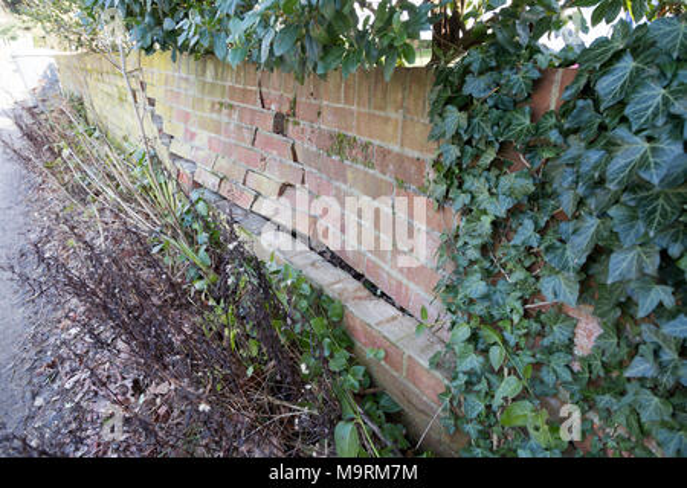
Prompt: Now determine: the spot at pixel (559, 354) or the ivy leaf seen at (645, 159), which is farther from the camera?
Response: The spot at pixel (559, 354) is the more distant one.

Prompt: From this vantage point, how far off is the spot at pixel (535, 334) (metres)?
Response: 0.81 metres or so.

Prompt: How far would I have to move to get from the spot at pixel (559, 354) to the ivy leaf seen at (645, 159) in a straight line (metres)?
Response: About 0.32 metres apart.

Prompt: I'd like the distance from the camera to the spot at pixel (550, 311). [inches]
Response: The camera is 31 inches from the spot at pixel (550, 311).

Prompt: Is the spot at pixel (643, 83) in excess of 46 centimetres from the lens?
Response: yep

